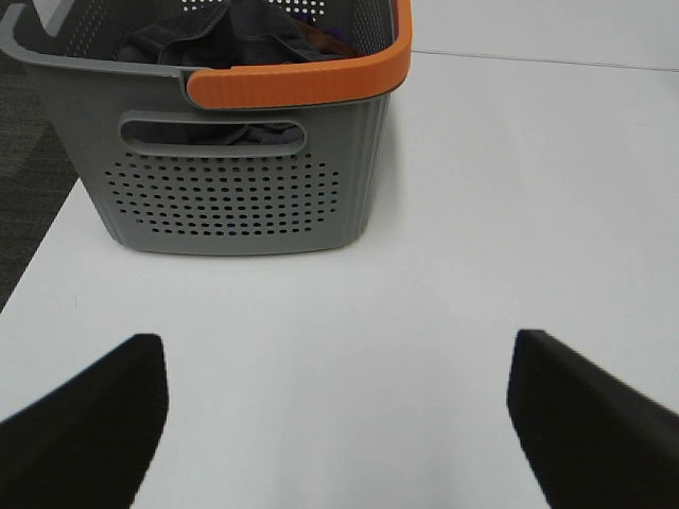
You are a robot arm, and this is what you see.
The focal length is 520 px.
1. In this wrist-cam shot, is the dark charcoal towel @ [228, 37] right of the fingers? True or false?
false
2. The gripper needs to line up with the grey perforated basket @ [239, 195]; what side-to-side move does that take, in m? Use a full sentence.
The arm's lateral step to align the jaws with the grey perforated basket @ [239, 195] is 0.069 m left.
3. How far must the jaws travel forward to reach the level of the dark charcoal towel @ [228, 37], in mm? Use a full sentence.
Only counting the approach direction, the dark charcoal towel @ [228, 37] is forward of the fingertip plane by 430 mm.
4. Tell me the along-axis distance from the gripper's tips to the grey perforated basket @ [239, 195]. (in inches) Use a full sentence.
The approach depth from the fingertips to the grey perforated basket @ [239, 195] is about 10.7 in.
